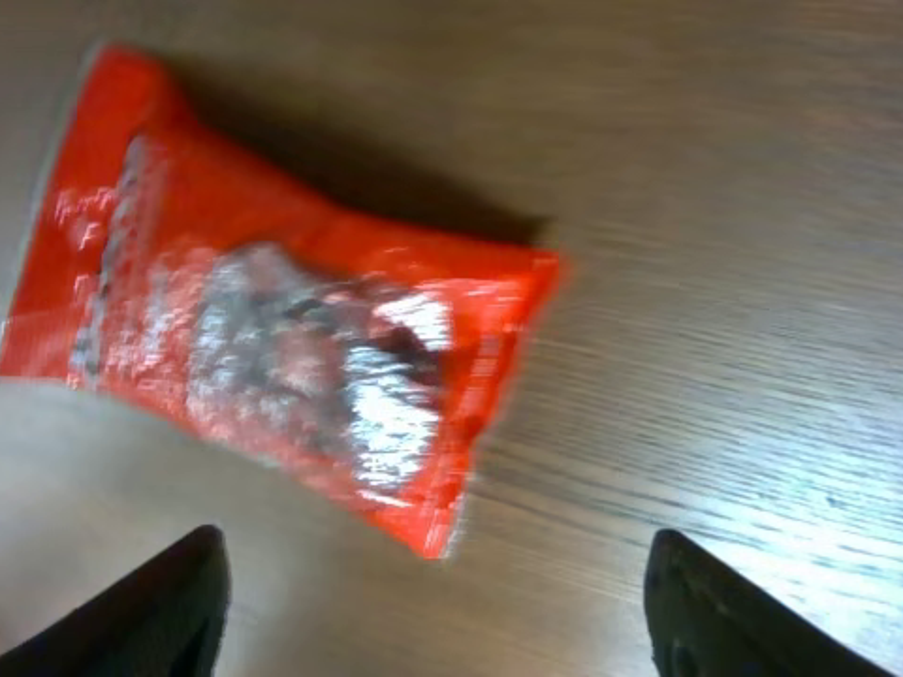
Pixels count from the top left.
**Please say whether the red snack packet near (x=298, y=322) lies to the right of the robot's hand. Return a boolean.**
false

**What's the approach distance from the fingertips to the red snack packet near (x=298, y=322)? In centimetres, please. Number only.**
8.2

